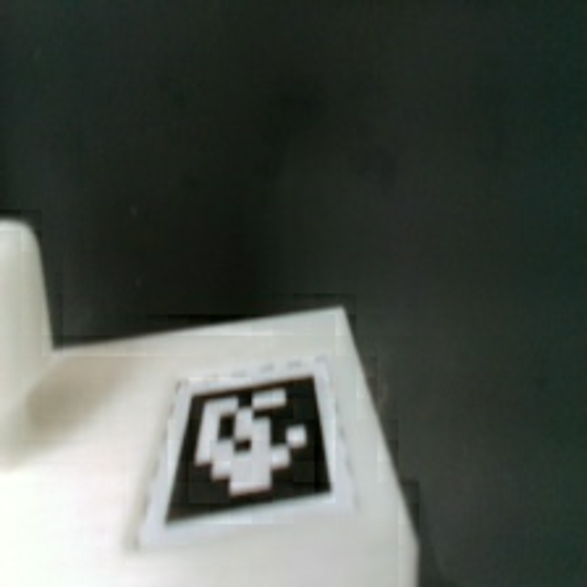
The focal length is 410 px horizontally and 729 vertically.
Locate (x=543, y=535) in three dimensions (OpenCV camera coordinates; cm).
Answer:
(9.4, 5.3, 15.9)

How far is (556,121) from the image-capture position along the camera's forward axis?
12.7 centimetres

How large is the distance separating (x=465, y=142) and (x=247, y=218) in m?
0.07

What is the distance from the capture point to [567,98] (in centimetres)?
12.6

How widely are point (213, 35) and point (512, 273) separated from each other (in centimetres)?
10.3

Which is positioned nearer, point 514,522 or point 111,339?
point 111,339

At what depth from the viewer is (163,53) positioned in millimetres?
114

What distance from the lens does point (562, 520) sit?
15.8 centimetres

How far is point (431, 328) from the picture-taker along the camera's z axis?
0.451 feet

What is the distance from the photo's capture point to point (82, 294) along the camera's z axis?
12.6 cm

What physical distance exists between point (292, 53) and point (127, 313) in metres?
0.07

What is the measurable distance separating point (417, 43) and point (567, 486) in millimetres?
111

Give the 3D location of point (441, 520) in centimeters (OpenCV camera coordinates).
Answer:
(5.3, 4.8, 15.3)

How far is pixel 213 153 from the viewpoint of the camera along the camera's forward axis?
12.1 cm

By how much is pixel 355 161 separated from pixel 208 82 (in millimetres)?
45

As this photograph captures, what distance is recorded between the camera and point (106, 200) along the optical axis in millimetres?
121

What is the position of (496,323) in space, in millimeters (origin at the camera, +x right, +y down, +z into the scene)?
(67, 7, 139)

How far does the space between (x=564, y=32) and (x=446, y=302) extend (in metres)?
0.06

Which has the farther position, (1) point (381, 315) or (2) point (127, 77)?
(1) point (381, 315)

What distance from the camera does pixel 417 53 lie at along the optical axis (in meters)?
0.12
